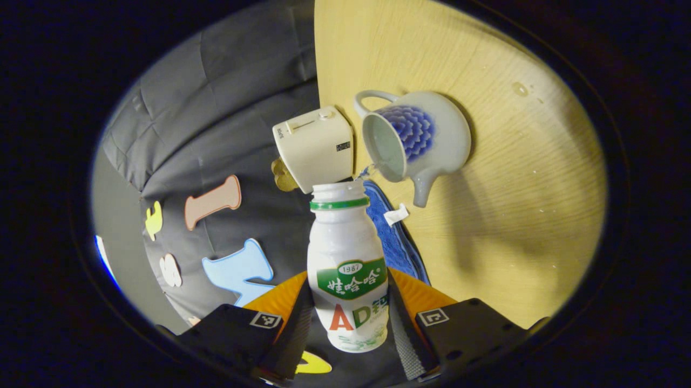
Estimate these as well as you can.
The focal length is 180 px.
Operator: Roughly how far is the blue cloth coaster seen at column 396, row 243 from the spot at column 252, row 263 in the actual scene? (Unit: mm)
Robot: 419 millimeters
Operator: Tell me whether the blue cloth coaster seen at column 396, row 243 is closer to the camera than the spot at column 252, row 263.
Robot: yes
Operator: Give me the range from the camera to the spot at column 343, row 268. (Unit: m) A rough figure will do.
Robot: 0.09 meters
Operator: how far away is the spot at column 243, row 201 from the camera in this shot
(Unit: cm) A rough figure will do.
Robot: 50 centimeters
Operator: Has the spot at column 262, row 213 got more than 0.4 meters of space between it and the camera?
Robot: yes
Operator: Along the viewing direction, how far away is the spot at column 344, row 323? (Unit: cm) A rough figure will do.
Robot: 9 centimeters
